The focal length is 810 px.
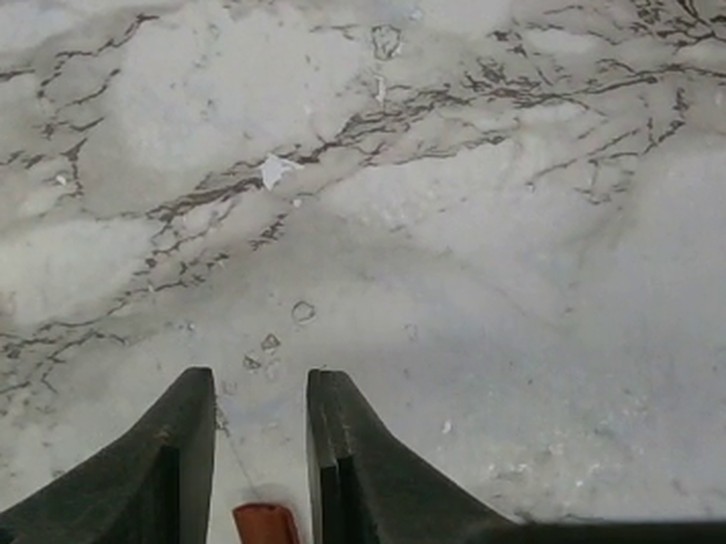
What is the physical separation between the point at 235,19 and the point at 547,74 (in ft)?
0.265

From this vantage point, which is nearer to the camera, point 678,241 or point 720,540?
point 720,540

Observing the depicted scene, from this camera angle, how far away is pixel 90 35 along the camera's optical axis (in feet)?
0.671

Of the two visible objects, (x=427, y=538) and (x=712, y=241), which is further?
(x=712, y=241)

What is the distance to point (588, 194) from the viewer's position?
0.691 ft

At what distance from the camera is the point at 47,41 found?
0.670 feet

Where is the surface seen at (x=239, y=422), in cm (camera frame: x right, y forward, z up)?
(-3.3, 21.0, -4.0)

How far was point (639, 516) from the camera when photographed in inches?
8.44

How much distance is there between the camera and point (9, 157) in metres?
0.205

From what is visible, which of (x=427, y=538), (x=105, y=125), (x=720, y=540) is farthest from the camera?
(x=105, y=125)

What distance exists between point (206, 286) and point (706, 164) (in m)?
0.132

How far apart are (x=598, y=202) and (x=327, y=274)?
0.235ft

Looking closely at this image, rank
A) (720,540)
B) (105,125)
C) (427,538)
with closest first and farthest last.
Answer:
(720,540) < (427,538) < (105,125)

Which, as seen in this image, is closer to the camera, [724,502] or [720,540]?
[720,540]

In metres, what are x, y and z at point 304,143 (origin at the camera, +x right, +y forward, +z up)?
(-0.015, 0.207, 0.033)

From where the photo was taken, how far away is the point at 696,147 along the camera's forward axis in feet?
0.692

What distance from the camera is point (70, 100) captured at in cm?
20.5

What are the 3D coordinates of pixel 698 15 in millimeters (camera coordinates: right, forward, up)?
(84, 210, 65)

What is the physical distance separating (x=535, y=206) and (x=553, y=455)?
0.065 meters

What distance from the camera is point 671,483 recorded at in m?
0.214

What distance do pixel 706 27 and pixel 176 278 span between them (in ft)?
0.490

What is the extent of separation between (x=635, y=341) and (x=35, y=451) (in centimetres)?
16.1

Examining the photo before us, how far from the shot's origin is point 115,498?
0.084 meters
